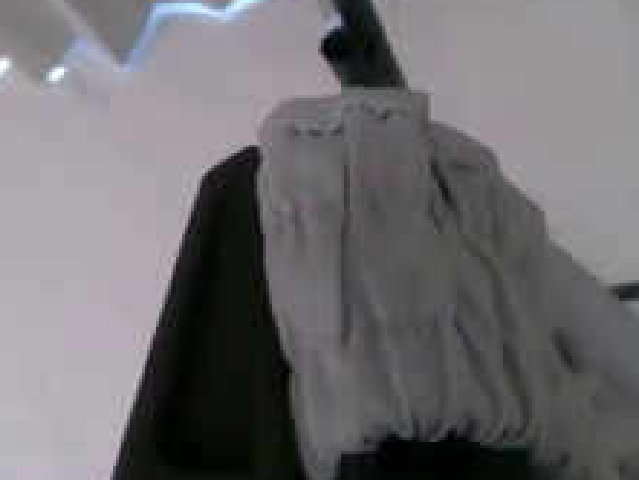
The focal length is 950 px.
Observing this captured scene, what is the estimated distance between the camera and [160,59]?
1584mm

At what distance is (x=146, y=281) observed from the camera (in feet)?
4.660

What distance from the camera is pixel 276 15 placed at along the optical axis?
1.539 meters

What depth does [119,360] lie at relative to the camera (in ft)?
4.554

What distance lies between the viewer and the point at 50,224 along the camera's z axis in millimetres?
1527

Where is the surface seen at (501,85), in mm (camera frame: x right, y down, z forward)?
(253, -221, 1370)

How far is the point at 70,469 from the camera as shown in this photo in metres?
1.347

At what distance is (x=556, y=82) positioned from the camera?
1.346m

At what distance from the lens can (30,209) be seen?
1.554m

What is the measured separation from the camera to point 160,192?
1482mm
